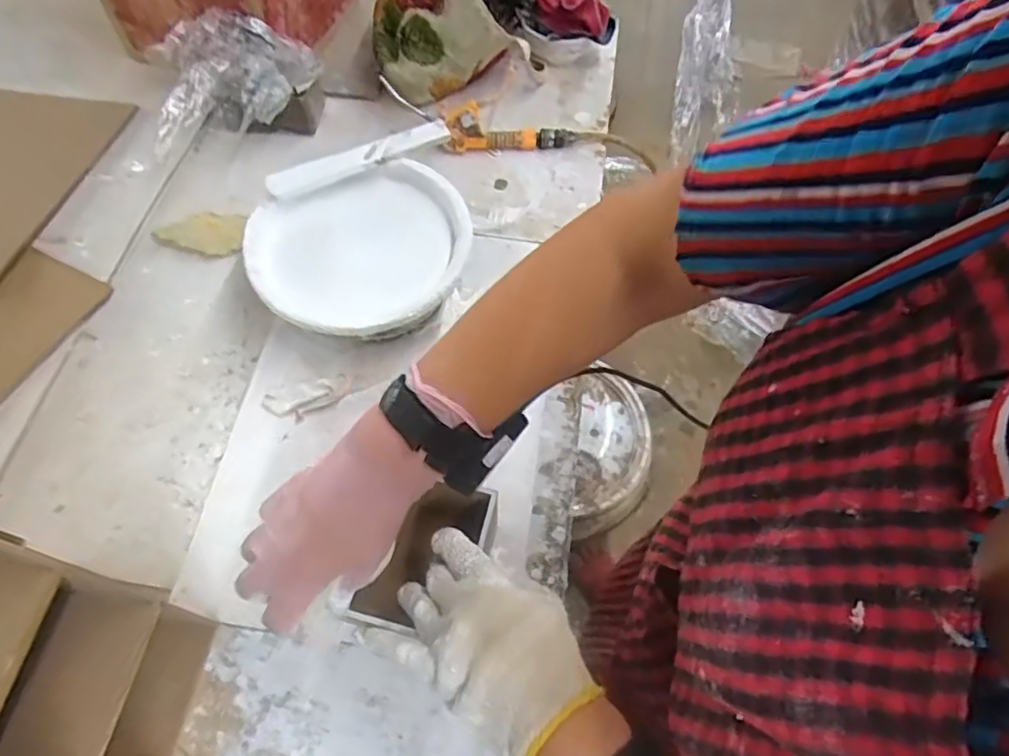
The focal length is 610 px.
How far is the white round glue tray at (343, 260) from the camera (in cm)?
62.2
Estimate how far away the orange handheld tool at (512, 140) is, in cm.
78.7
